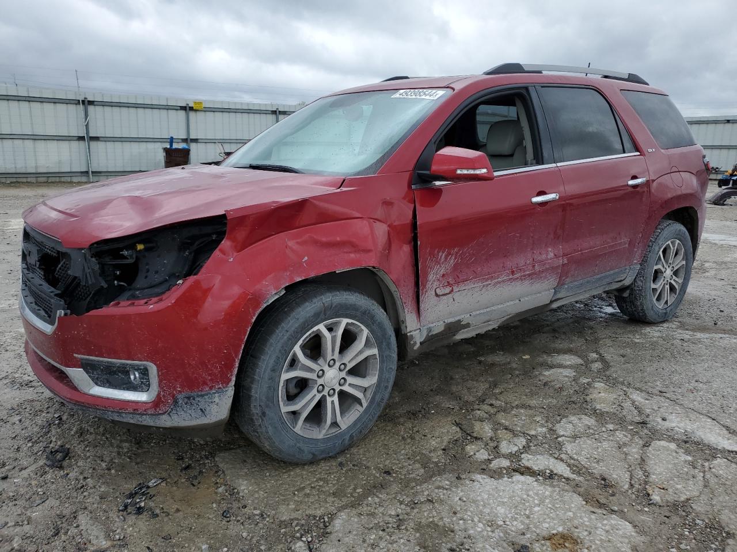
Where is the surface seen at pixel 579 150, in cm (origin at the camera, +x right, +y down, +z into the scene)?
(129, -77, 347)

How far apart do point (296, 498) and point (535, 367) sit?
6.19ft

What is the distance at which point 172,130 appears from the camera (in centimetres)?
1767

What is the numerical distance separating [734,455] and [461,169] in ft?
5.82

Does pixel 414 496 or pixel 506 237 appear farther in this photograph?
pixel 506 237

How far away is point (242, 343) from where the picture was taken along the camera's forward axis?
214 centimetres

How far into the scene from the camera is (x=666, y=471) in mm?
2434

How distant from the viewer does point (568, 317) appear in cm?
460

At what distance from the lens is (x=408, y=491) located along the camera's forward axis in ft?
7.56

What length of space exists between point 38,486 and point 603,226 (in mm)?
3276

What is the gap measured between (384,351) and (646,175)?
238 cm

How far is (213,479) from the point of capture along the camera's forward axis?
2.38 m

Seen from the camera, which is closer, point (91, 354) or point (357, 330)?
point (91, 354)

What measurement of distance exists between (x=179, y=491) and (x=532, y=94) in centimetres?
279

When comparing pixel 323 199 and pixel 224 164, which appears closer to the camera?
pixel 323 199

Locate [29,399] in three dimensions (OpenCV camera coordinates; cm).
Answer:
(-181, 66, 304)

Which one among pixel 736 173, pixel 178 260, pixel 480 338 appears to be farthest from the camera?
pixel 736 173

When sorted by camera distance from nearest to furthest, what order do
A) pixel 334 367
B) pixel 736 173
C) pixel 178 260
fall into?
pixel 178 260 < pixel 334 367 < pixel 736 173

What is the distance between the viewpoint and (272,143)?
3371 millimetres

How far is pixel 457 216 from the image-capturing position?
2762 millimetres

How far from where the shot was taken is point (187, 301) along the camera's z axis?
202 centimetres

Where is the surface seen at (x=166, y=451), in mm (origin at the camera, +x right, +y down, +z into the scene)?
(-920, 800, 2588)

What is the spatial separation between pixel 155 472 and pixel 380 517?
39.3 inches
